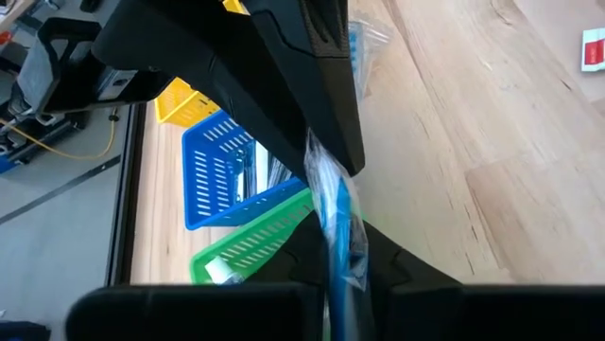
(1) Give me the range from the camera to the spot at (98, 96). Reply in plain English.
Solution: 13.3 cm or so.
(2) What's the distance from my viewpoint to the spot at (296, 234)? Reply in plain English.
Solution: Roughly 8.5 cm.
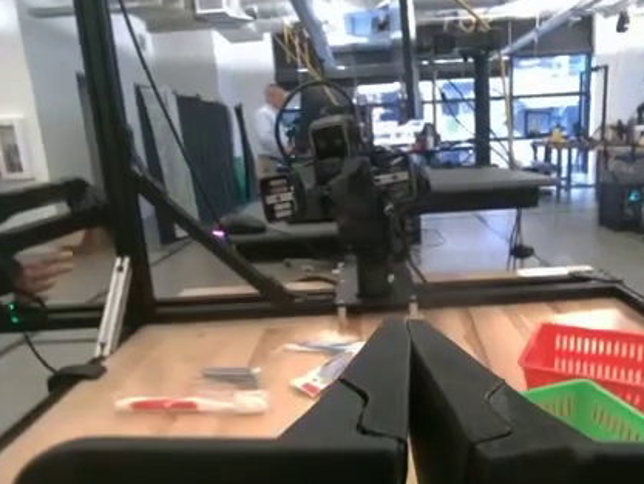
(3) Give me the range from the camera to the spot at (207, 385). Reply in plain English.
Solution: 57.2 cm or so.
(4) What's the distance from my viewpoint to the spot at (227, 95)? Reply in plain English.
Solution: Roughly 509.5 cm.
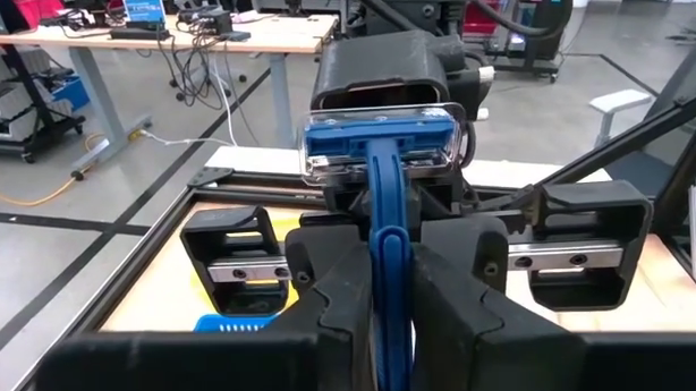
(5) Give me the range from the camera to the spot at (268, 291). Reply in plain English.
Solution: 18.8 cm or so.
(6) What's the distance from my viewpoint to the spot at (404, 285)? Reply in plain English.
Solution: Roughly 9.6 cm.
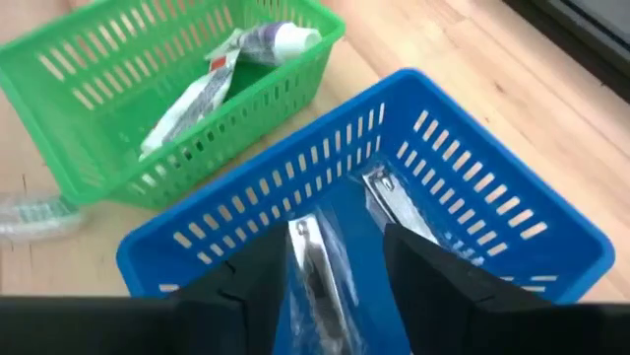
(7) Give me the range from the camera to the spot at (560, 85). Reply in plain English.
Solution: 22.0 cm or so.
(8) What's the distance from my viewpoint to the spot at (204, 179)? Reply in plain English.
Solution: Roughly 19.1 cm.
